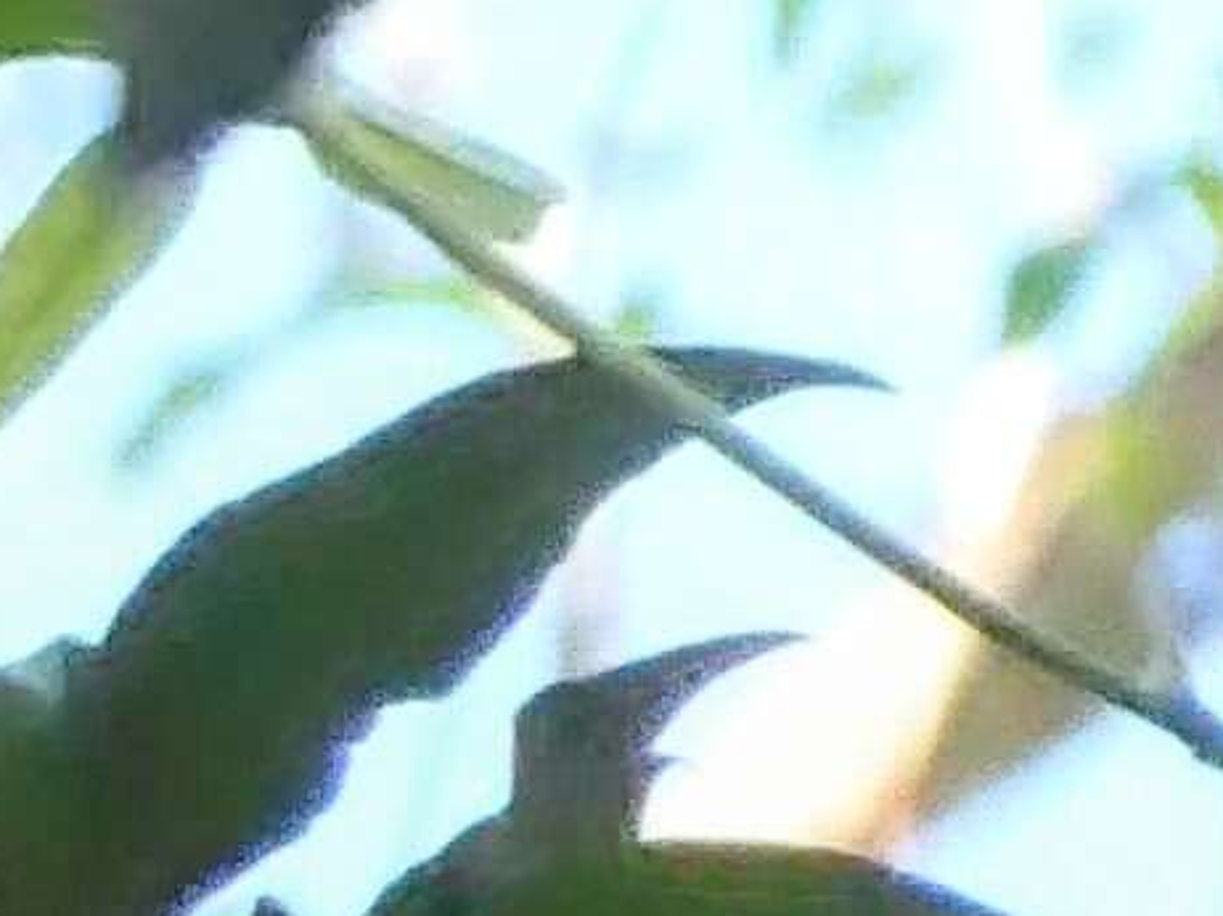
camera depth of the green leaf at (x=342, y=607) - 456 millimetres
